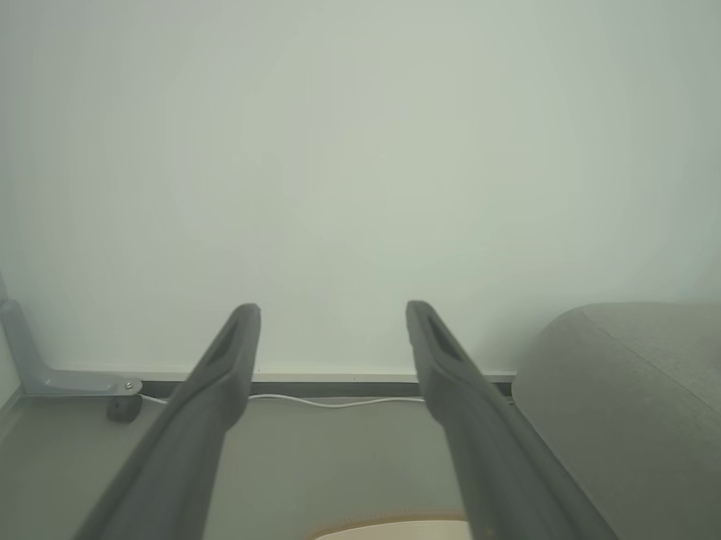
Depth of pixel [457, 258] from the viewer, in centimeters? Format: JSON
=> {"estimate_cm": 73.8}
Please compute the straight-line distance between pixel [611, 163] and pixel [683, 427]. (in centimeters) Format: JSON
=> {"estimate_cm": 47.3}
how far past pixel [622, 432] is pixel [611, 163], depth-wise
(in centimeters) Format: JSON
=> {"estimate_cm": 18.6}
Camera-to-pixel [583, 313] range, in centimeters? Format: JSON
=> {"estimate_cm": 66.2}
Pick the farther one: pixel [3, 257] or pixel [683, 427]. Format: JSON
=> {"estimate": "pixel [3, 257]"}
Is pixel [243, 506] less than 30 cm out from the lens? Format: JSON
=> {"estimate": false}
